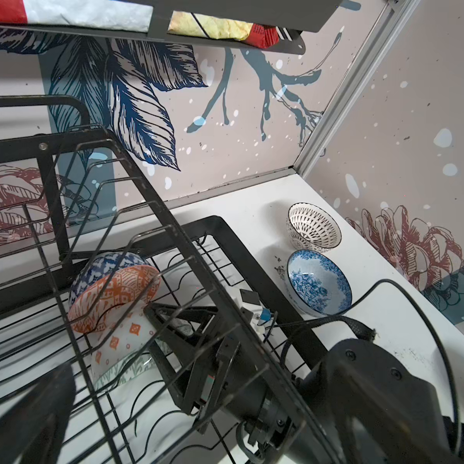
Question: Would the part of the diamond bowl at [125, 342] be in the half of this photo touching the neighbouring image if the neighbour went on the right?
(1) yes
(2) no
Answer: 2

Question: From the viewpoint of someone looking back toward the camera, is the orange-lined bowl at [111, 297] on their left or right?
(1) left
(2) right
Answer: 2

